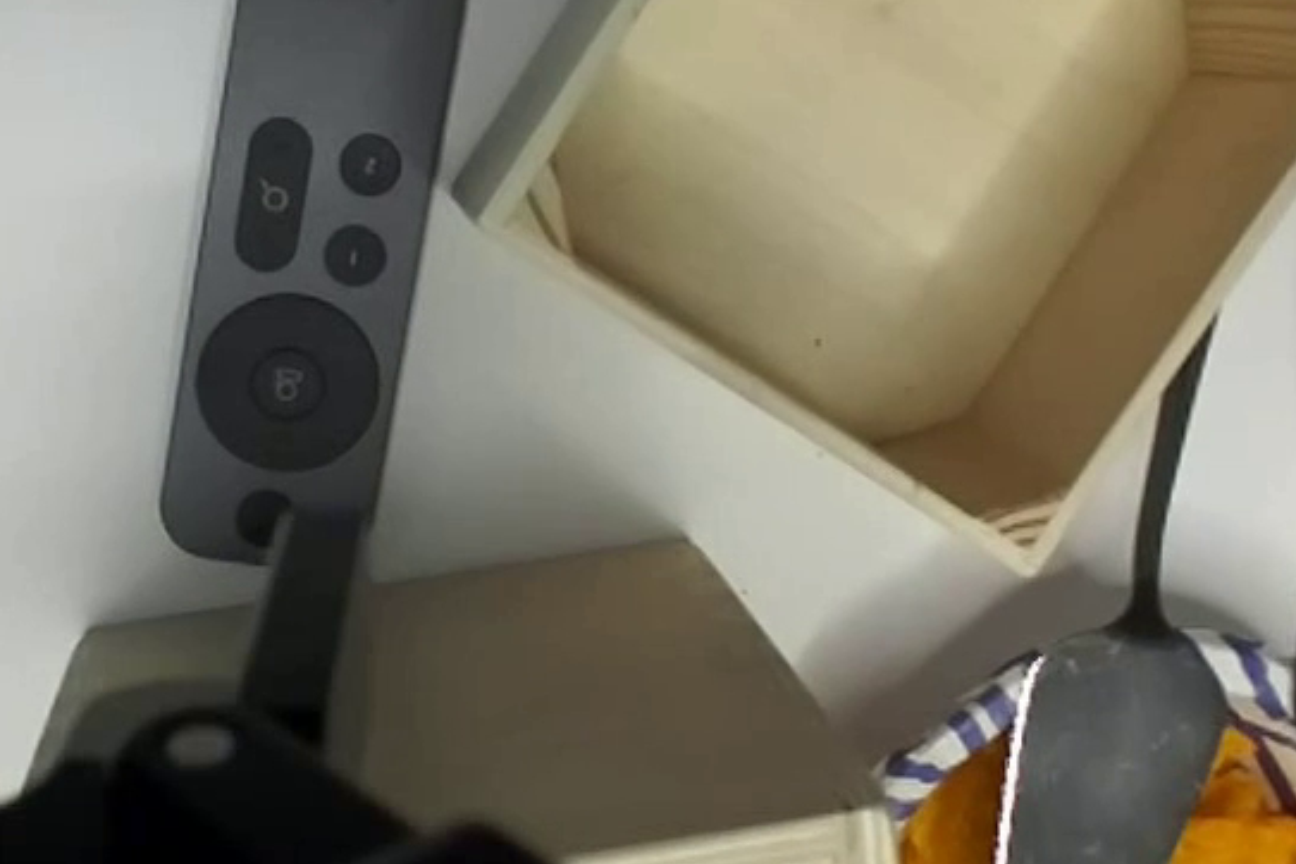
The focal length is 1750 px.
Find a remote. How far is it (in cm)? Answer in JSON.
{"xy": [323, 201], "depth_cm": 37.0}
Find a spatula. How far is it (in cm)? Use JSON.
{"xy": [1106, 774], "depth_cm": 38.0}
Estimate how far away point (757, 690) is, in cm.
31.2
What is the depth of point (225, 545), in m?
0.384
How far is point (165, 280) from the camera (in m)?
0.374
